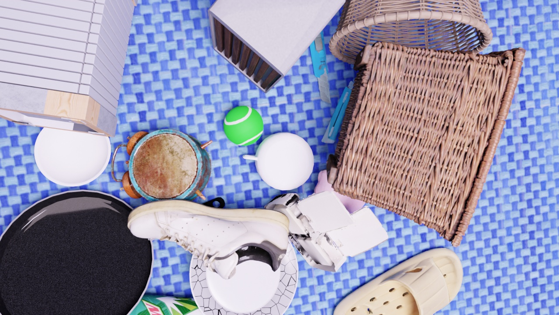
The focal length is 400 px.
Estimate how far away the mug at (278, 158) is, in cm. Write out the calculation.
Edges: (265, 138), (304, 182)
True span across the line of sight ~ 9.9 cm
Span in the image = sqrt((304 - 265)**2 + (182 - 138)**2) = 59 px
Depth = focal length * true span / span in the image = 400 * 9.9 / 59 = 67.1 cm
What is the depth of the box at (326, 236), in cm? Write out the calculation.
Edges: (277, 195), (336, 270)
True span across the line of sight ~ 15.1 cm
Span in the image = sqrt((336 - 277)**2 + (270 - 195)**2) = 95 px
Depth = focal length * true span / span in the image = 400 * 15.1 / 95 = 63.6 cm
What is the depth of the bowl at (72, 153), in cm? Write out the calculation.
Edges: (33, 154), (110, 154)
True span across the line of sight ~ 12.2 cm
Span in the image = 110 - 33 = 77 px
Depth = focal length * true span / span in the image = 400 * 12.2 / 77 = 63.4 cm
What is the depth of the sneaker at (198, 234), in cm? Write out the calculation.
Edges: (127, 226), (288, 243)
True span across the line of sight ~ 24.1 cm
Span in the image = sqrt((288 - 127)**2 + (243 - 226)**2) = 162 px
Depth = focal length * true span / span in the image = 400 * 24.1 / 162 = 59.5 cm
